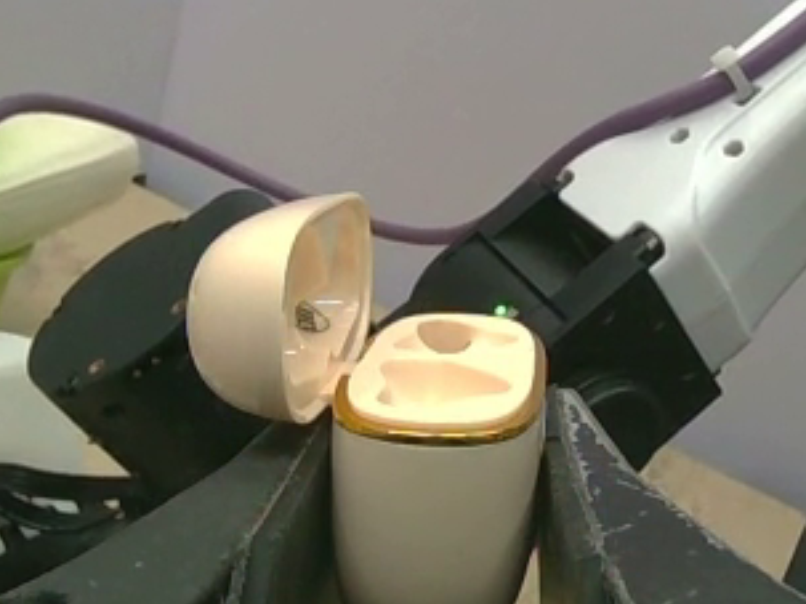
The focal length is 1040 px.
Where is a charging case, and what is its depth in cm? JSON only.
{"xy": [429, 528], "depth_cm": 11.0}
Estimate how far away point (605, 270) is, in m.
0.273
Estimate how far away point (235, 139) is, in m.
0.988
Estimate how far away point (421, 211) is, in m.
0.909
